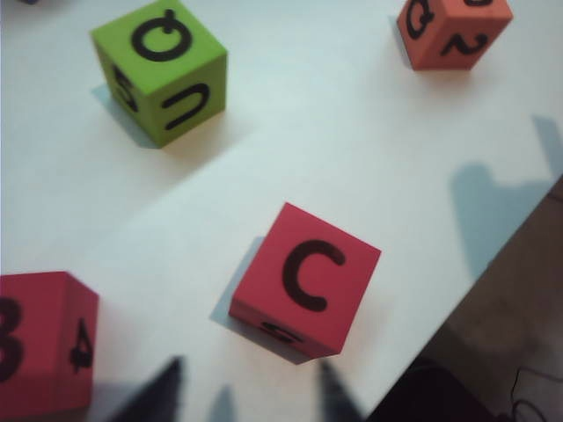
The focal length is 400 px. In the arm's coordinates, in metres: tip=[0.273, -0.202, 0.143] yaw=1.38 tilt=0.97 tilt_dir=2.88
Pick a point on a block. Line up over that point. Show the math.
Block: pixel (300, 290)
Going straight down, the gripper lands at: (245, 393)
Gap right in the picture ≈ 0.020 m
Gap up in the picture ≈ 0.038 m
Picture right, in the arm's axes = (cos(yaw), sin(yaw)) = (cos(1.38), sin(1.38)) = (0.190, 0.982)
Picture up, in the arm's axes = (-sin(yaw), cos(yaw)) = (-0.982, 0.190)
Move = gap right × picture right + gap up × picture up = 0.020 × (0.190, 0.982) + 0.038 × (-0.982, 0.190) = (-0.034, 0.027) m
New position = tip + move = (0.273, -0.202) + (-0.034, 0.027) = (0.239, -0.175) m
Distance to move = √((-0.034)² + 0.027²) = 0.043 m
Lined up to begin with (within 0.02 m)? 0.043 ≥ 0.02, so no
